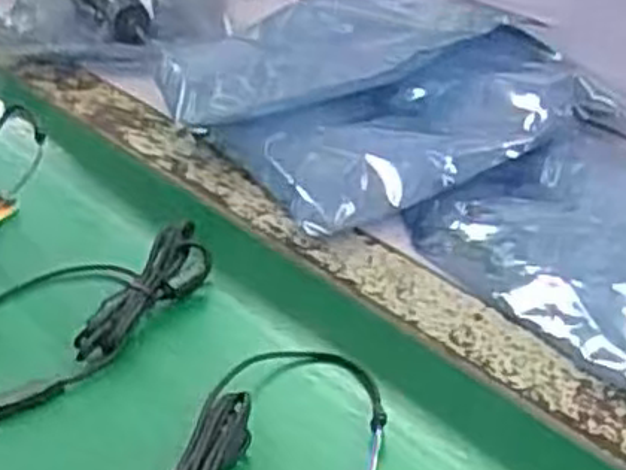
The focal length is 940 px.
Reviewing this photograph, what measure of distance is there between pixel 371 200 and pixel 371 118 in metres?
0.08

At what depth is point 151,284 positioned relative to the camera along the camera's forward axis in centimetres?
56.3

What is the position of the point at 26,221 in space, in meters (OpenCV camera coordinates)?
(-0.189, -0.005, 0.676)

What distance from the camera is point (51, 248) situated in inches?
25.30

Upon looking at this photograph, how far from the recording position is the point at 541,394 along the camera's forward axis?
1.594 feet

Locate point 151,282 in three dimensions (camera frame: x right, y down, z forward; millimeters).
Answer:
(-90, 30, 564)

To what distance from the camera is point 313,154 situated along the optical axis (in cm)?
66.3

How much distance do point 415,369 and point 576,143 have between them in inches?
9.95

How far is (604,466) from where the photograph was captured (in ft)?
1.45

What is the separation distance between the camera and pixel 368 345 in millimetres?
529

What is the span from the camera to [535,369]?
0.50 m

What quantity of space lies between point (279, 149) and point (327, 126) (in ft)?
0.12

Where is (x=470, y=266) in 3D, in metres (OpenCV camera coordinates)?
(0.100, 0.020, 0.584)

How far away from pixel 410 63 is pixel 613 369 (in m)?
0.33

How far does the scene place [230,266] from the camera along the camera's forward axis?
617 mm

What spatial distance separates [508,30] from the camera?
2.436 ft

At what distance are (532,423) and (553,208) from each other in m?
0.18

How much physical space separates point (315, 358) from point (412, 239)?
0.430ft
